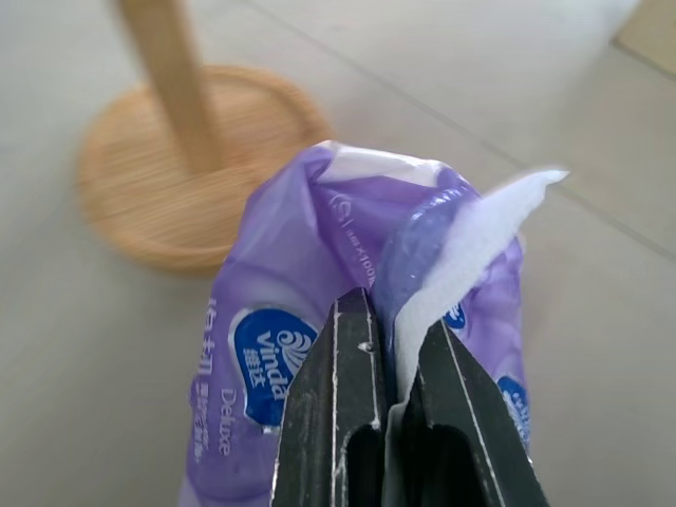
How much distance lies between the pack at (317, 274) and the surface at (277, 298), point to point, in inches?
about 0.5 in
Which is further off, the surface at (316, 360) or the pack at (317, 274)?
the pack at (317, 274)
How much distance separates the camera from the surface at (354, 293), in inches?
about 3.7 in
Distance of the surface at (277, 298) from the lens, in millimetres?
about 110 mm
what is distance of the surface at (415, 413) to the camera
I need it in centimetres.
about 6.2 cm
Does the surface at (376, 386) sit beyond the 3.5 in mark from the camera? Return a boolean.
false
